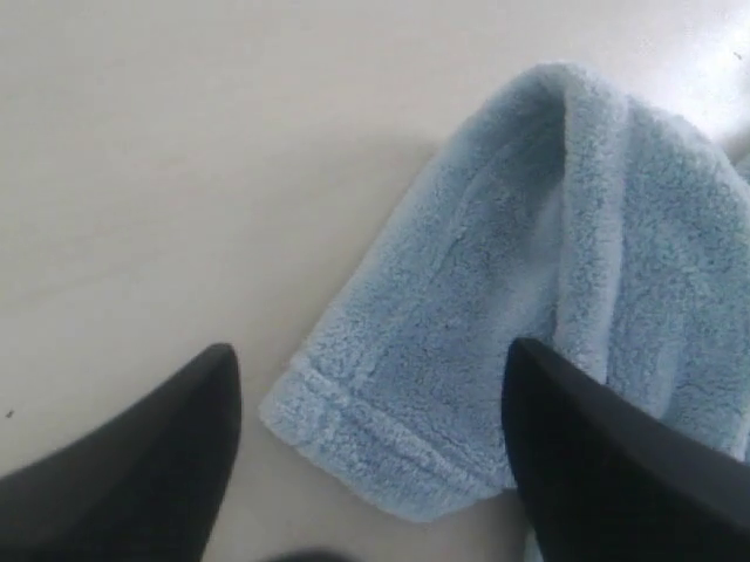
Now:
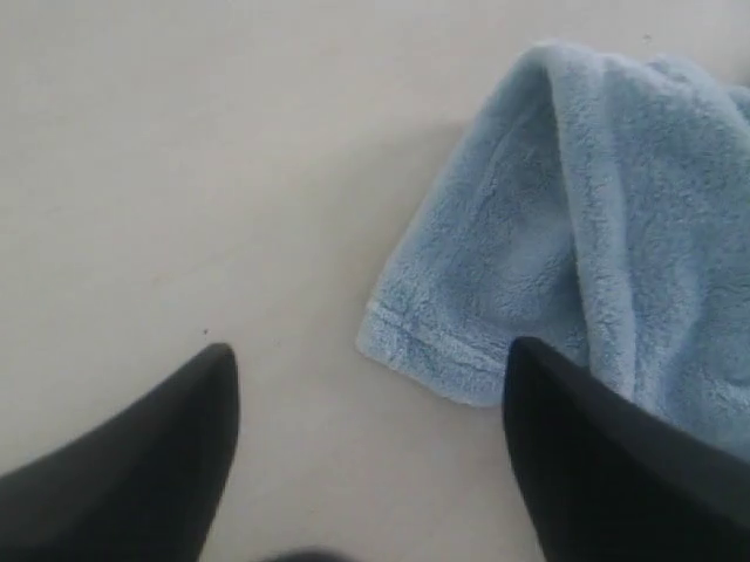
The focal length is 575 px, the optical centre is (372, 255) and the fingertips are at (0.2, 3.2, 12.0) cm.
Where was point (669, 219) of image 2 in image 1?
[666, 296]
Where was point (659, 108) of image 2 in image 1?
[680, 163]
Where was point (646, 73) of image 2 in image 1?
[669, 118]
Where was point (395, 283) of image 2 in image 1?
[339, 340]
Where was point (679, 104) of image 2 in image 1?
[702, 164]
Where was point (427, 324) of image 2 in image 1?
[368, 401]
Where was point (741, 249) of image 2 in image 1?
[726, 346]
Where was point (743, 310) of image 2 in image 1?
[713, 417]
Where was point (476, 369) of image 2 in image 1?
[420, 467]
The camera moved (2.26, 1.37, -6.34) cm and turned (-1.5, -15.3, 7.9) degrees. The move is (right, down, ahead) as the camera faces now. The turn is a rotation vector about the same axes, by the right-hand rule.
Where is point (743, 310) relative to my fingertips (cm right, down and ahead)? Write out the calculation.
Match in image 1: (713, 417)
Lens distortion: small
Corrected for the turn = (713, 417) rotated by (1.5, 15.3, -7.9) degrees = (988, 366)
Disparity in x = 988 − 743 = 245 px
Pixels from centre = 988 − 372 = 616 px
Depth = (focal length × move right − pixels from centre × move ahead) ÷ disparity = (575 × 2.26 − 616 × (-6.34)) ÷ 245 = (1299.5 − (-3905.44)) ÷ 245 = 5204.94 ÷ 245 = 21.2 cm
Right of the camera ≈ 13.4 cm
Down from the camera ≈ 2.0 cm
Offset = (right, down, depth) − fingertips = (13.4, 2.0, 21.2) − (0.2, 3.2, 12.0) = (13.2, -1.2, 9.2) cm
If I closed now, would that point be between the fingertips? no
